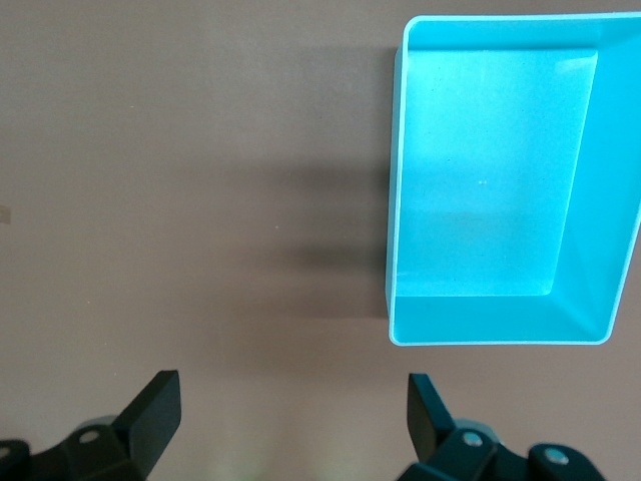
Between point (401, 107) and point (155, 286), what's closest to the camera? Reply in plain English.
I'd say point (401, 107).
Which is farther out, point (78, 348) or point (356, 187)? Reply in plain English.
It would be point (78, 348).
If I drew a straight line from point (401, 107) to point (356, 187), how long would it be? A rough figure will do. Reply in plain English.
The distance is about 127 mm.
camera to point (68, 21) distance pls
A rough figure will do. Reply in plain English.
It's 418 mm away.
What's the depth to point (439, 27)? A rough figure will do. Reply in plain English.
The depth is 345 mm.
